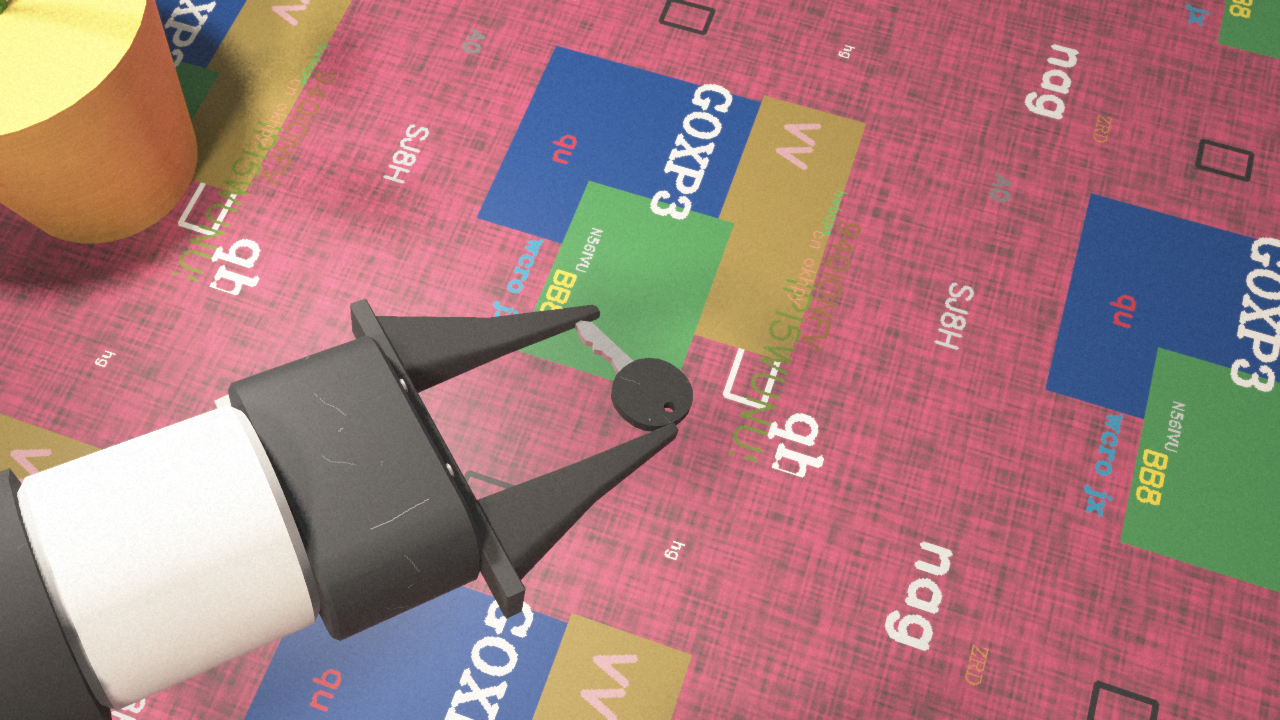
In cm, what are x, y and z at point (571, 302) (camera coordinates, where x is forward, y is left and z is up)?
(63.3, 3.6, 3.0)

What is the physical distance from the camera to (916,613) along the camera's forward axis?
56.5 centimetres

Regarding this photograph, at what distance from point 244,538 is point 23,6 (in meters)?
0.35

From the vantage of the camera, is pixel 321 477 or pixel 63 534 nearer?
pixel 63 534

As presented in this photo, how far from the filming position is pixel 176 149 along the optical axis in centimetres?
63.3

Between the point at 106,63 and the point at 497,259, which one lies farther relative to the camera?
the point at 497,259

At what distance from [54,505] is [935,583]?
392 mm

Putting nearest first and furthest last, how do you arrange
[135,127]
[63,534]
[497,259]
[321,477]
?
[63,534]
[321,477]
[135,127]
[497,259]

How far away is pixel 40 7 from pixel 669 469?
1.189ft

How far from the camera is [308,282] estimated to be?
0.64 meters

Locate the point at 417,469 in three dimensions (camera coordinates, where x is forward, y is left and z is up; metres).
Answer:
(0.359, 0.066, -0.032)

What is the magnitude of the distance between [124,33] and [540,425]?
264mm

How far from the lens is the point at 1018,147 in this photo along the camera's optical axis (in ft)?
2.19

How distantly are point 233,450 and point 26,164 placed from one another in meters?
0.30

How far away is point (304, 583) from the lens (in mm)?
339

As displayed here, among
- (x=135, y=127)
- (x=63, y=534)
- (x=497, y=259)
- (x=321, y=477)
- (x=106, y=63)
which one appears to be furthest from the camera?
(x=497, y=259)

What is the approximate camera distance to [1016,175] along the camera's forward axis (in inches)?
25.99

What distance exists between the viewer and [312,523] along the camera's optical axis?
1.130 ft

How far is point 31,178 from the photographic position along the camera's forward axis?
1.864ft

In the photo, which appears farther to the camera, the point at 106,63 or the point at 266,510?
the point at 106,63

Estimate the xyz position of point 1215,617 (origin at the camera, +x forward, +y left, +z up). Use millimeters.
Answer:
(562, -267, -119)

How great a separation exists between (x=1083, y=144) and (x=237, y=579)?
1.710ft

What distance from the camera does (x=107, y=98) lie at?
1.800 feet
